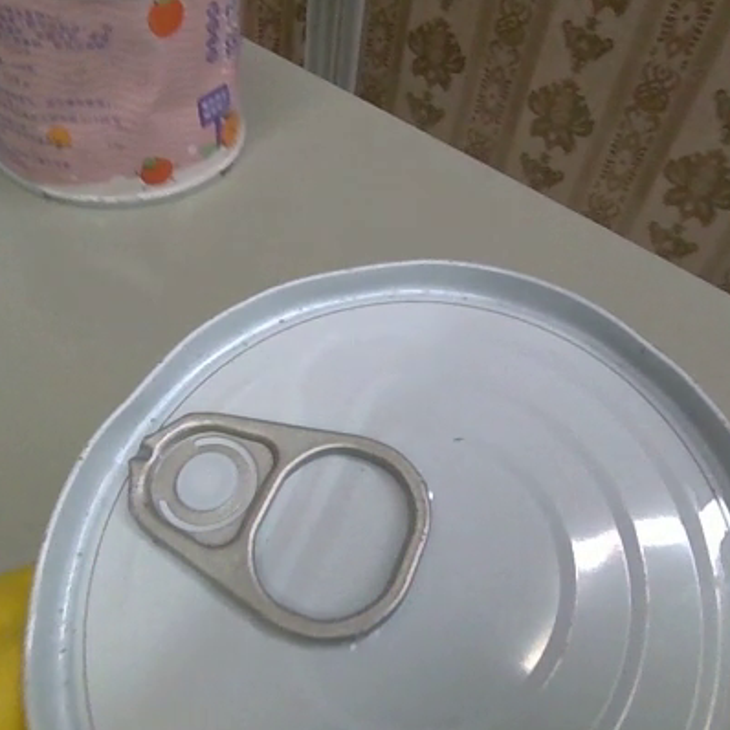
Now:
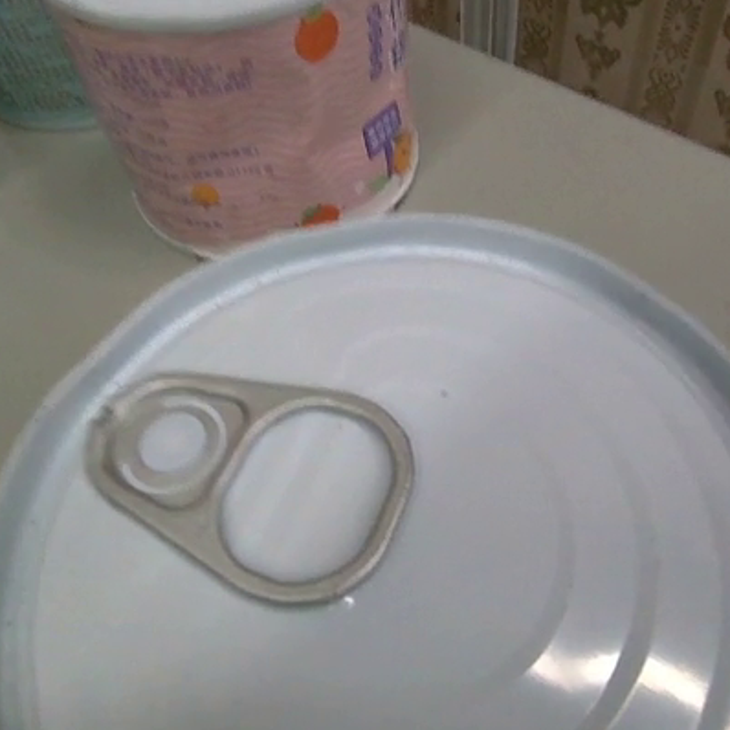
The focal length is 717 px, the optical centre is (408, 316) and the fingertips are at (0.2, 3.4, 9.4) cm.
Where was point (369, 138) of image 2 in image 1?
[202, 109]
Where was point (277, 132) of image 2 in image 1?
[127, 90]
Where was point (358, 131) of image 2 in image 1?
[194, 101]
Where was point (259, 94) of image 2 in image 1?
[114, 55]
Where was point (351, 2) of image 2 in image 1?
out of view
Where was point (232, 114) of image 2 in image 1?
[90, 69]
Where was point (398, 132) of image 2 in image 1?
[227, 111]
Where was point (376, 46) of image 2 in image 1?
[213, 36]
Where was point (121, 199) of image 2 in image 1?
out of view
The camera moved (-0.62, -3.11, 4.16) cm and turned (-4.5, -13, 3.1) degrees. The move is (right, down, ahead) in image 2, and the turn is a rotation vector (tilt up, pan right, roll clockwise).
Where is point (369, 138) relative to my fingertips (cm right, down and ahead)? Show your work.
In image 1: (202, 109)
Lens distortion: small
Without the rotation = (202, 109) rotated by (4.5, 13, -3.1) degrees = (355, 63)
Disparity in y = 63 - 138 = -75 px
Pixels from centre = 63 - 316 = -253 px
Depth = (focal length · move down - pixels from centre · move ahead) / disparity = (717 · (-3.11) - (-253) · 4.16) / (-75) = (-2229.87 - (-1052.48)) / (-75) = -1177.39 / (-75) = 15.7 cm
Right of the camera = (x - centre x) · depth / focal length = (369 - 408) · 15.7 / 717 = -0.9 cm
Down from the camera = (y - centre y) · depth / focal length = (138 - 316) · 15.7 / 717 = -3.9 cm
Offset = (right, down, depth) - fingertips = (-0.9, -3.9, 15.7) - (0.2, 3.4, 9.4) = (-1.1, -7.3, 6.3) cm
If I closed now, would that point be between the fingertips? no
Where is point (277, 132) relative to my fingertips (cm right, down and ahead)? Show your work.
In image 1: (127, 90)
Lens distortion: small
Without the rotation = (127, 90) rotated by (4.5, 13, -3.1) degrees = (285, 53)
Disparity in y = 53 - 132 = -79 px
Pixels from centre = 53 - 316 = -263 px
Depth = (focal length · move down - pixels from centre · move ahead) / disparity = (717 · (-3.11) - (-263) · 4.16) / (-79) = (-2229.87 - (-1094.08)) / (-79) = -1135.79 / (-79) = 14.4 cm
Right of the camera = (x - centre x) · depth / focal length = (277 - 408) · 14.4 / 717 = -2.6 cm
Down from the camera = (y - centre y) · depth / focal length = (132 - 316) · 14.4 / 717 = -3.7 cm
Offset = (right, down, depth) - fingertips = (-2.6, -3.7, 14.4) - (0.2, 3.4, 9.4) = (-2.8, -7.1, 5.0) cm
If I closed now, would that point be between the fingertips? no
